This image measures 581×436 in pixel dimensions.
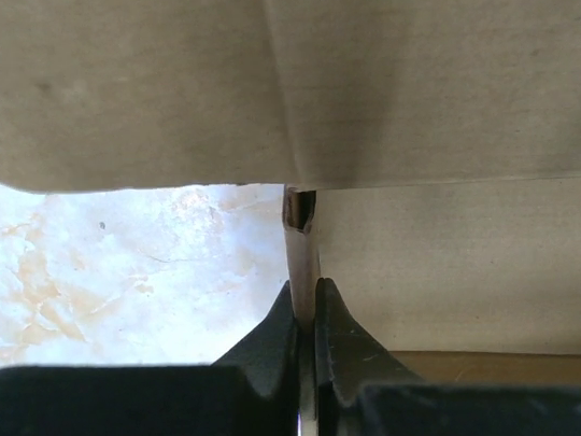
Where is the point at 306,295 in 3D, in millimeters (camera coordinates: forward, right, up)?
(124, 4, -21)

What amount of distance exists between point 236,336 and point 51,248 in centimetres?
7.9

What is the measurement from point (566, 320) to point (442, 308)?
4.6 centimetres

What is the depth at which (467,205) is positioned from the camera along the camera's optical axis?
0.151 metres

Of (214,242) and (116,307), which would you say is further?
(116,307)

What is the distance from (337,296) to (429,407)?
3.81 inches

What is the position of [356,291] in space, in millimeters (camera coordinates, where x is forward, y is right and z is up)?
(171, 25, -27)

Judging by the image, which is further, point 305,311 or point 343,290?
point 343,290

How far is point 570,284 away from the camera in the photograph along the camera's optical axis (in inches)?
6.30

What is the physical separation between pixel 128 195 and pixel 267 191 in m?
0.049

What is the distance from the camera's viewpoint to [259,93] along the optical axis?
93mm

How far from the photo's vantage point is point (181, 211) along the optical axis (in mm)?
166

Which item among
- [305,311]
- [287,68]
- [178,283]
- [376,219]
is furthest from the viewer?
[178,283]

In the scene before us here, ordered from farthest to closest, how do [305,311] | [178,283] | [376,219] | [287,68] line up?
1. [178,283]
2. [376,219]
3. [305,311]
4. [287,68]

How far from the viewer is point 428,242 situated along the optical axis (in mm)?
159

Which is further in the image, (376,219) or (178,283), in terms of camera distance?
(178,283)

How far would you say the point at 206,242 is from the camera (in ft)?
0.559

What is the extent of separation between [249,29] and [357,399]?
0.069 meters

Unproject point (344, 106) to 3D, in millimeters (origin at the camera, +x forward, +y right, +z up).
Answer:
(94, 11, 22)

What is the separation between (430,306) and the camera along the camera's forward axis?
17.1 cm

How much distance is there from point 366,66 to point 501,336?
0.429ft

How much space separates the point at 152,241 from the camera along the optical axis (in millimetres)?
173

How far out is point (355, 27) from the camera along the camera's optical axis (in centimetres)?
8.5
